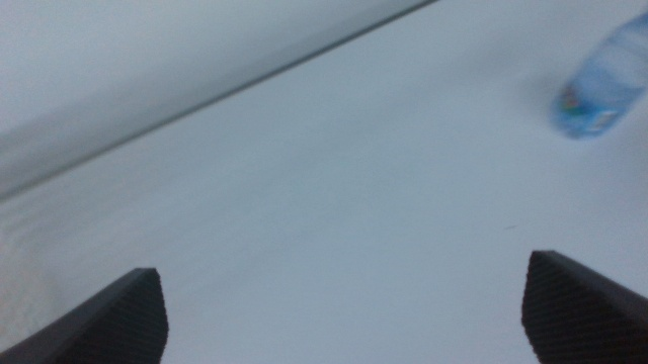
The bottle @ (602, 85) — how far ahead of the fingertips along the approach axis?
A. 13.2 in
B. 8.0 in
A
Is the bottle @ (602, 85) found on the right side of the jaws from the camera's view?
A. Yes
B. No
A
